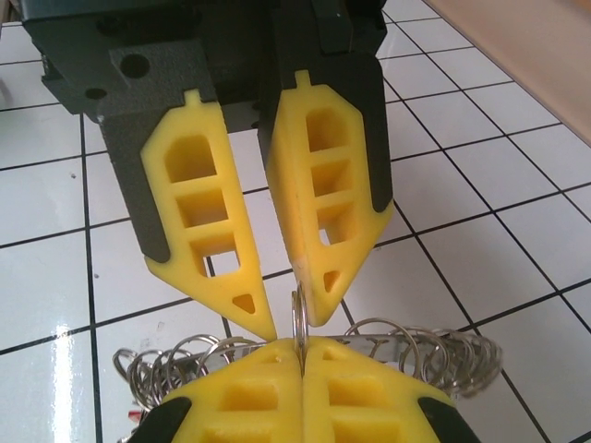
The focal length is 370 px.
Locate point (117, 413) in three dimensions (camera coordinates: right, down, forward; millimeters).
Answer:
(-125, 132, 253)

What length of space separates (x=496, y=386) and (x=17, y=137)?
1.736ft

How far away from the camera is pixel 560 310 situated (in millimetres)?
329

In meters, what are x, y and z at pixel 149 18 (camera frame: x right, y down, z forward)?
(-0.033, -0.047, 0.082)

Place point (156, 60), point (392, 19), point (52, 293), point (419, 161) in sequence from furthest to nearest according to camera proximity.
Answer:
point (392, 19) → point (419, 161) → point (52, 293) → point (156, 60)

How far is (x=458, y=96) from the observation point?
1.678 ft

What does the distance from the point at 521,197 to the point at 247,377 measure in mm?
431

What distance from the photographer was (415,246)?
357 mm

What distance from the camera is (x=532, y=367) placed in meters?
0.296

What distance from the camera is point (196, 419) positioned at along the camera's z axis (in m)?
0.058

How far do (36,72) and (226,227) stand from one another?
530mm

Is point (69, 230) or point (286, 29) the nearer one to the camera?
point (286, 29)

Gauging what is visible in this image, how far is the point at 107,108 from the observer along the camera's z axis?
8.1 cm

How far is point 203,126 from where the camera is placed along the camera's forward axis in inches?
3.36

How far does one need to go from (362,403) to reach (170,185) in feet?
0.207

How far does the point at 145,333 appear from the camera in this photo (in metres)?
0.287

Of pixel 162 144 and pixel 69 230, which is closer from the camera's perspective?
pixel 162 144

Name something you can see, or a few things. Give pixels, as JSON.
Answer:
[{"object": "keyring", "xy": [297, 315]}]
